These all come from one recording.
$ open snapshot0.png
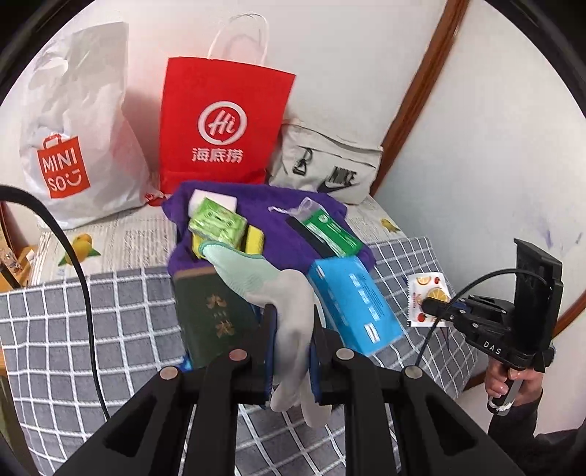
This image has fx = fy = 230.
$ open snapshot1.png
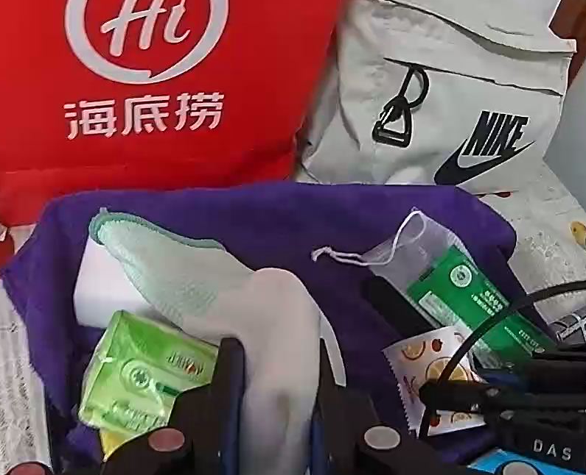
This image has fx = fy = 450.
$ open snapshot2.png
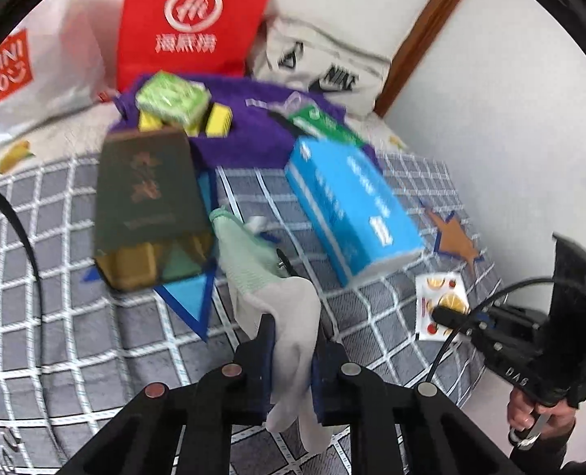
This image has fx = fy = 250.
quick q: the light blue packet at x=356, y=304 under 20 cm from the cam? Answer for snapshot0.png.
Nope

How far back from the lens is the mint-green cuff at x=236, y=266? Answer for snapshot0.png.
Maybe 15.2 cm.

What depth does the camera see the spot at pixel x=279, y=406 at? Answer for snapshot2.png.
I'd say 8.5 cm.

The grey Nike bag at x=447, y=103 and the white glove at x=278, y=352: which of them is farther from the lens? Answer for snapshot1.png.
The grey Nike bag, by depth.

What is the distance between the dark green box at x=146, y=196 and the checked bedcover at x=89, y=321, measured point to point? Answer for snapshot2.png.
Straight line: 10.1 cm.

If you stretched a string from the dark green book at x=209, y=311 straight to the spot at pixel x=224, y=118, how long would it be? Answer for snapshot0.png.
32.1 cm or so.

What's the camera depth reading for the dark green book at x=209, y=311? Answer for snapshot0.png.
About 21.8 cm.

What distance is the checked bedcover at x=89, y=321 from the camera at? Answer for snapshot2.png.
It's about 12.7 cm away.

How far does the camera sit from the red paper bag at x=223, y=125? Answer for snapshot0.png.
The depth is 34.0 cm.

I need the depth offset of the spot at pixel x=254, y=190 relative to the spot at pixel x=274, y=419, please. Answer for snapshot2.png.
The gap is 17.6 cm.

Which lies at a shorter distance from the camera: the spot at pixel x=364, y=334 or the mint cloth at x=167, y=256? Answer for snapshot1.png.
the mint cloth at x=167, y=256

